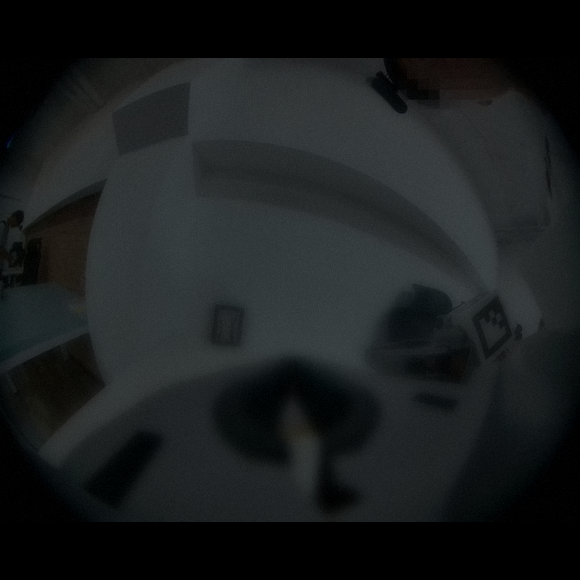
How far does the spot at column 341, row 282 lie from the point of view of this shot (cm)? About 57.4 cm.
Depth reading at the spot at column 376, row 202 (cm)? I'd say 52.1 cm.
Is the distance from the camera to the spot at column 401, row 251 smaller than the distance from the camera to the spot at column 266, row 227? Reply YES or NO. NO
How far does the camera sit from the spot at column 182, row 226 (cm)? The depth is 40.1 cm.
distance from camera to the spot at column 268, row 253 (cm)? It's roughly 51.1 cm from the lens.
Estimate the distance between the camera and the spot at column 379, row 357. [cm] Maybe 14.5 cm.
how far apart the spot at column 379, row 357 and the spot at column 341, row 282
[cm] About 45.8 cm.
